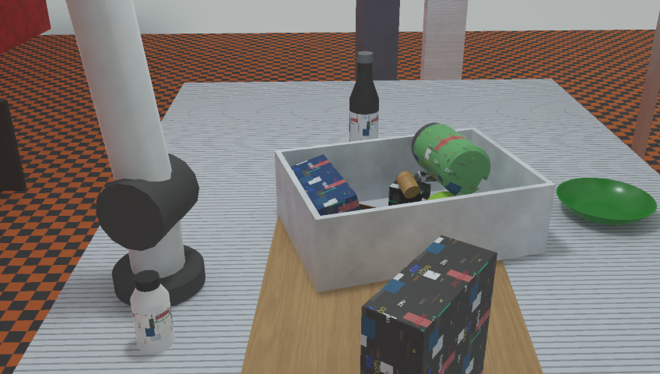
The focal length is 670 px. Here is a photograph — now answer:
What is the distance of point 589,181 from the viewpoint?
125.0 centimetres

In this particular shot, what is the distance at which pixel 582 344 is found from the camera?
0.868 meters

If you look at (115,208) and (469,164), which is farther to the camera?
(469,164)

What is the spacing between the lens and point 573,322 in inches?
35.77

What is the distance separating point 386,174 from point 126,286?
50.7 cm

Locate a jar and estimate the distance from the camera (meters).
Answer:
(451,158), 1.035 meters

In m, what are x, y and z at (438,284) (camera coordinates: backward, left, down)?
(-0.606, -0.099, 0.088)

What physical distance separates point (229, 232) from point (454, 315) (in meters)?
0.609

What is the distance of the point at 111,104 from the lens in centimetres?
84.0

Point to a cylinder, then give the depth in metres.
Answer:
(408, 184), 1.120 metres

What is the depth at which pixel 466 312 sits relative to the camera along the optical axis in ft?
2.042

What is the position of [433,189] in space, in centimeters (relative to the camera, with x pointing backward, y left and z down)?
(-126.2, -19.5, 0.5)

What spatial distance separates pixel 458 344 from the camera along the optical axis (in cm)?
62.7

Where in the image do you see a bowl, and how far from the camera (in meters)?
[605, 200], 1.228 meters

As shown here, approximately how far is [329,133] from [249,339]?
759 millimetres

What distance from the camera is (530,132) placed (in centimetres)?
155.4

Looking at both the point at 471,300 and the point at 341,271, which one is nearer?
the point at 471,300

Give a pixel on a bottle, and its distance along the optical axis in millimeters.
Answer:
[152, 313], 829 millimeters

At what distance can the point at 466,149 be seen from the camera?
103.6cm

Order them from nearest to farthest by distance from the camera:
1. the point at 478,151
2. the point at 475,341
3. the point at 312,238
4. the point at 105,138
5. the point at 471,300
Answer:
the point at 471,300 → the point at 475,341 → the point at 105,138 → the point at 312,238 → the point at 478,151

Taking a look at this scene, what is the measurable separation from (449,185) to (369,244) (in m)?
0.179
